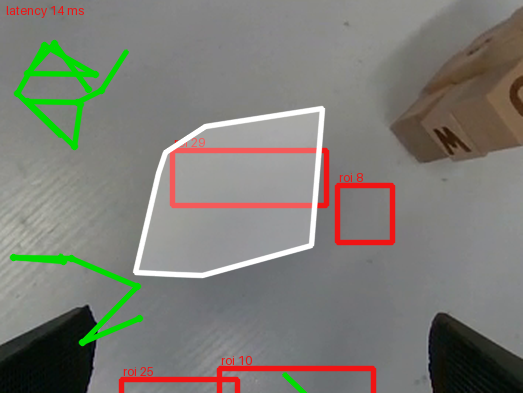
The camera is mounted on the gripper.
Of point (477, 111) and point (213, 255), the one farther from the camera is point (213, 255).
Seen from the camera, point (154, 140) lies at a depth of 32.4 cm.
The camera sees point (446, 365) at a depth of 12.7 cm.
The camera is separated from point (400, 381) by 34.9 cm.
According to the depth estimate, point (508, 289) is 37.0 cm from the camera.
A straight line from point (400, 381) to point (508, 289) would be 9.6 cm long.
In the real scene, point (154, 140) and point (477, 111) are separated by 16.8 cm, point to point.
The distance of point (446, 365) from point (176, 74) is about 24.5 cm.
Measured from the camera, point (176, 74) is 32.9 cm away.
